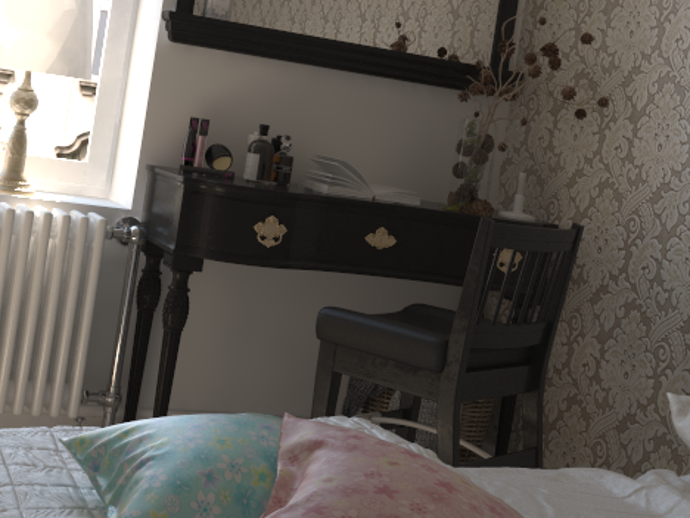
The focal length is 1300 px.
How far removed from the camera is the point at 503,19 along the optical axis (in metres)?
3.89

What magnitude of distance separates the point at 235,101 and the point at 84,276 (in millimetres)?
640

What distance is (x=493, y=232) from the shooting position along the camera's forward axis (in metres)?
2.79

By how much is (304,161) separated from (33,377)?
37.8 inches

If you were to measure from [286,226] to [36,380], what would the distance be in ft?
2.48

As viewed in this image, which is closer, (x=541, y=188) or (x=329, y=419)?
(x=329, y=419)

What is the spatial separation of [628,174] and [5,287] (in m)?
1.65

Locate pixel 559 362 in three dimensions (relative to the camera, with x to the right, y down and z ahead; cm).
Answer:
(58, 28, 362)

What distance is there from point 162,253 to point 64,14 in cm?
69

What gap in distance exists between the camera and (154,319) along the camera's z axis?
3.60 m

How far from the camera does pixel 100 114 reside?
12.1 ft

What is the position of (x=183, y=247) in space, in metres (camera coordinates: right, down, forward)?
(-0.40, -0.03, 3.24)

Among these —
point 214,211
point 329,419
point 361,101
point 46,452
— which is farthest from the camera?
point 361,101

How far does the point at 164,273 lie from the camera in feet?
11.8

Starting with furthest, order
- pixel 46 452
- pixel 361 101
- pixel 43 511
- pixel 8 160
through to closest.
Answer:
pixel 361 101 > pixel 8 160 > pixel 46 452 > pixel 43 511

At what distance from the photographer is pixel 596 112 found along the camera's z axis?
3552 millimetres

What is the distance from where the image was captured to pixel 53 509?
1.58 meters

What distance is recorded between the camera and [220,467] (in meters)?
1.46

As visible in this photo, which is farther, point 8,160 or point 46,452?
point 8,160

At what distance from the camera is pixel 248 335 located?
3.73m

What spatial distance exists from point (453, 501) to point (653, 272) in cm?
207

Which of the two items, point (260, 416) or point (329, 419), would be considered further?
point (329, 419)

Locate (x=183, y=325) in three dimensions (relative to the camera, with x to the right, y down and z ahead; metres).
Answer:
(-0.41, 0.17, 3.30)
